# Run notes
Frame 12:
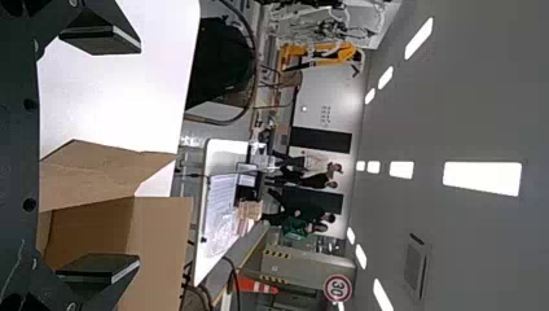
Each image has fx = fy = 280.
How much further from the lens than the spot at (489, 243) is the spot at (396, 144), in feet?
10.8
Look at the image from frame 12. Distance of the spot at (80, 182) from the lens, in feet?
0.7
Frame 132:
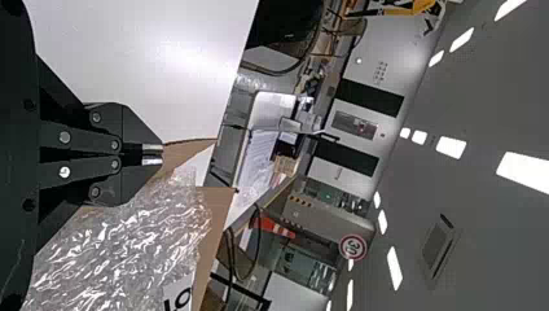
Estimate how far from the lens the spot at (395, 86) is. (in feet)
30.6
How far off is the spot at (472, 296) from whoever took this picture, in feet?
8.9
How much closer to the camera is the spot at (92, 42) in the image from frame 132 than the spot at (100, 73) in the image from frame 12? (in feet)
0.4
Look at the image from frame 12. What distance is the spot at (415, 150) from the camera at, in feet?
15.0
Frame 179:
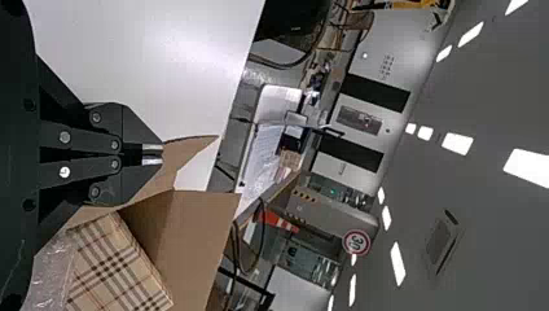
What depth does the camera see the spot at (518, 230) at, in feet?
8.2
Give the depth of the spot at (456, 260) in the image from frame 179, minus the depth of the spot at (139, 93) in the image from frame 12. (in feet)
9.2
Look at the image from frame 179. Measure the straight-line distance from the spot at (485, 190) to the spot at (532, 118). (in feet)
2.9
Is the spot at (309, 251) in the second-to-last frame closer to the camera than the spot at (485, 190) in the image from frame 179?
no
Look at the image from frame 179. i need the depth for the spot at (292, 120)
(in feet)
4.5
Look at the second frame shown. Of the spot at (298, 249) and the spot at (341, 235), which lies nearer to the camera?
spot at (341, 235)
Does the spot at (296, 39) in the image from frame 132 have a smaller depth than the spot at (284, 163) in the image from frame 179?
yes
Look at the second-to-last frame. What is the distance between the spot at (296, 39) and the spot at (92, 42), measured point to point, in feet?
3.1
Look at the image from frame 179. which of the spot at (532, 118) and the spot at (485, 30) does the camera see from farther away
spot at (485, 30)
